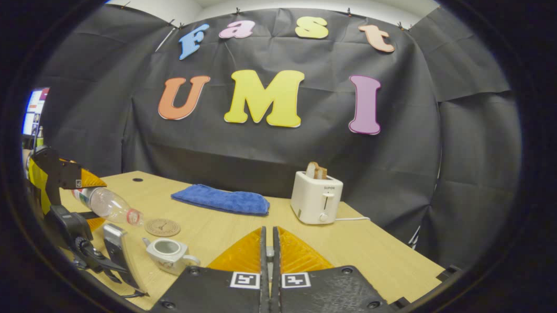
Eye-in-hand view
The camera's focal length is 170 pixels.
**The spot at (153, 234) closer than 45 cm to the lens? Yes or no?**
Yes

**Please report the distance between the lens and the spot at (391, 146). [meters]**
Roughly 0.630 m

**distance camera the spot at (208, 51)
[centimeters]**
Roughly 78.9 cm

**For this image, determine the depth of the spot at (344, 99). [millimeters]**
Roughly 651 mm

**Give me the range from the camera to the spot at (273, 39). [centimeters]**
Roughly 73.1 cm

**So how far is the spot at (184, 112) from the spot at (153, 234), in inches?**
Roughly 28.3 in

